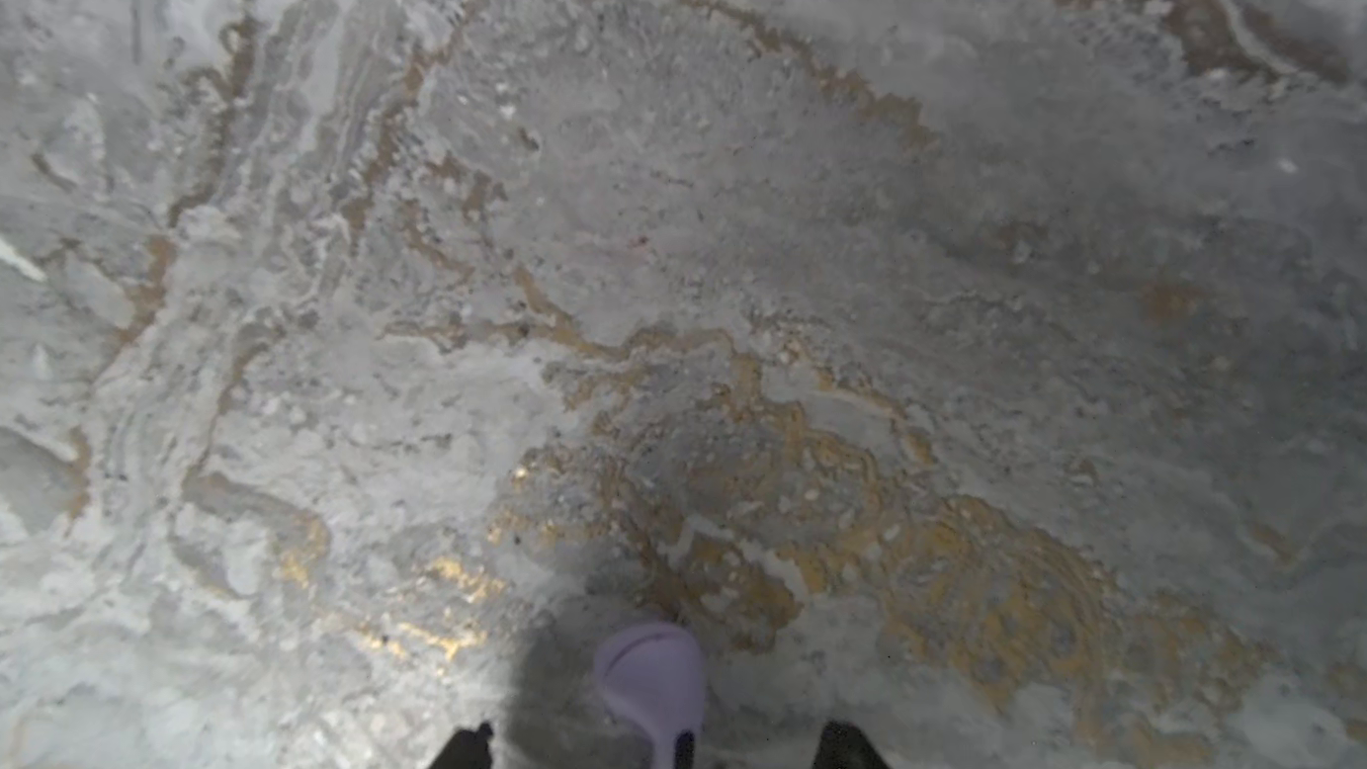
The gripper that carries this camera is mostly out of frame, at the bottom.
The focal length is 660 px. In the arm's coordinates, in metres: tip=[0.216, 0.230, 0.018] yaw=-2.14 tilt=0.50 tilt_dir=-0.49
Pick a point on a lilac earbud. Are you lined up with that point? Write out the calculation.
Lilac earbud: at (646, 670)
Going straight down, the gripper lands at: (648, 756)
Error right in the picture: about -0.001 m
Error up in the picture: about 0.011 m
Picture right, in the arm's axes = (cos(yaw), sin(yaw)) = (cos(-2.14), sin(-2.14)) = (-0.539, -0.842)
Picture up, in the arm's axes = (-sin(yaw), cos(yaw)) = (0.842, -0.539)
Move = error right * picture right + error up * picture up = -0.001 * (-0.539, -0.842) + 0.011 * (0.842, -0.539) = (0.010, -0.005) m
Goal = tip + move = (0.216, 0.230) + (0.010, -0.005) = (0.226, 0.225) m
Length of the move = sqrt(0.010^2 + (-0.005)^2) = 0.011 m
Lined up (within 0.02 m)? 0.011 < 0.02, so yes
